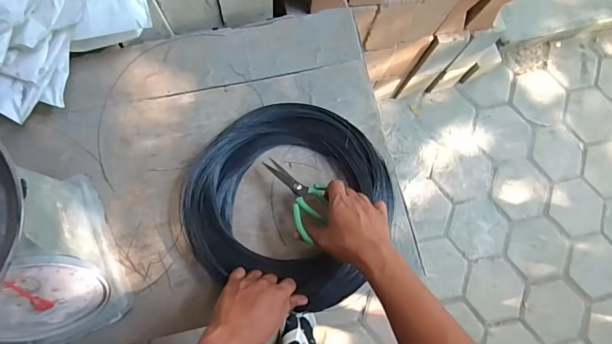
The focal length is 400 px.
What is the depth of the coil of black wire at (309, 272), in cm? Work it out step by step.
Opposite edges: (181, 207), (394, 207)
Physical size: about 35.3 cm
Size in the image = 394 - 181 = 213 px
Distance from the camera = focal length * physical size / size in the image = 400 * 35.3 / 213 = 66.3 cm
